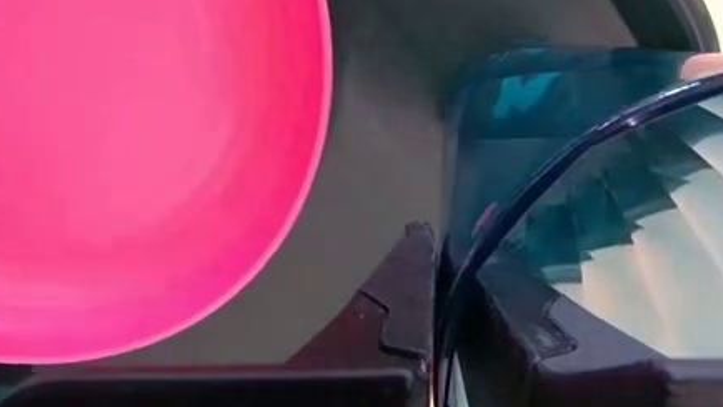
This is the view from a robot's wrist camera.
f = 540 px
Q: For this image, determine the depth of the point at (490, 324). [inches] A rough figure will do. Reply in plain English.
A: Seen from the camera, the point at (490, 324) lies at a depth of 3 inches.
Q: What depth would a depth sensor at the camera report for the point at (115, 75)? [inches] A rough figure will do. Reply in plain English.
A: The distance from the camera to the point at (115, 75) is 9 inches.
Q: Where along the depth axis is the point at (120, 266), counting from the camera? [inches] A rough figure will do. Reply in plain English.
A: The distance from the camera to the point at (120, 266) comes out to 10 inches.
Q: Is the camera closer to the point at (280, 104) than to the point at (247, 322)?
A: Yes
